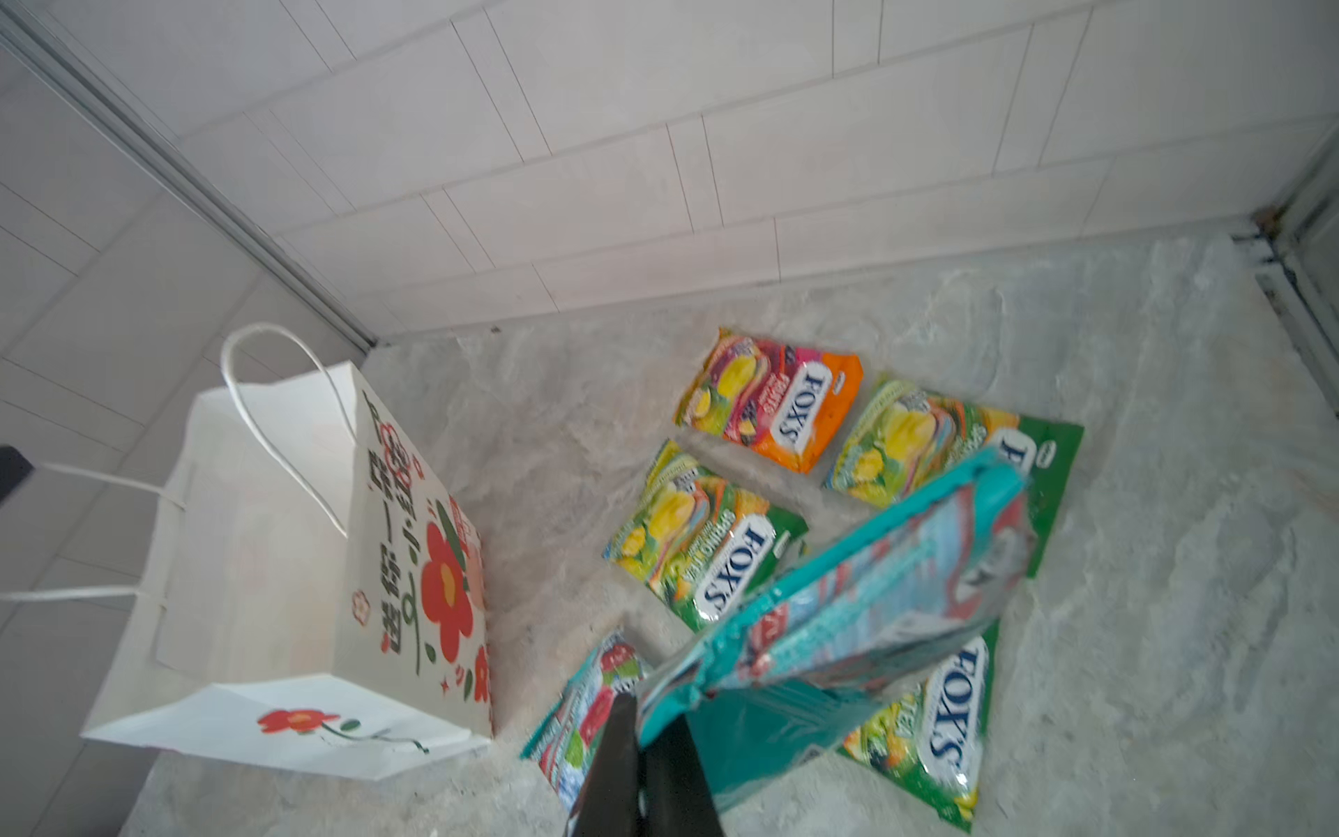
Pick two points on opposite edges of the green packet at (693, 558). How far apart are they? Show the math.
Real size ≈ 12.3 cm
Opposite edges: (666, 604), (736, 486)
Size in pixels = √((736 - 666)² + (604 - 486)²) = 137 px
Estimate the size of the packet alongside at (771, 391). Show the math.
Real size ≈ 15.5 cm
Opposite edges: (703, 364), (842, 420)
Size in pixels = √((842 - 703)² + (420 - 364)²) = 150 px
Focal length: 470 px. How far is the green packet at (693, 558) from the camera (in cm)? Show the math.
Distance from the camera = focal length × real size / size in pixels = 470 × 12.3 / 137 = 42.2 cm
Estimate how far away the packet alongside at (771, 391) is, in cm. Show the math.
Distance from the camera = focal length × real size / size in pixels = 470 × 15.5 / 150 = 48.6 cm
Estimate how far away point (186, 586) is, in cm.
30.0
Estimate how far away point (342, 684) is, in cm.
25.6
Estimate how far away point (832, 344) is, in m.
0.523
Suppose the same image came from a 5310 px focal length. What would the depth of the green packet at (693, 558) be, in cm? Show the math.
Distance from the camera = focal length × real size / size in pixels = 5310 × 12.3 / 137 = 476.7 cm
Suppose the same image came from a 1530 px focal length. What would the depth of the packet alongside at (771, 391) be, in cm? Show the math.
Distance from the camera = focal length × real size / size in pixels = 1530 × 15.5 / 150 = 158.1 cm
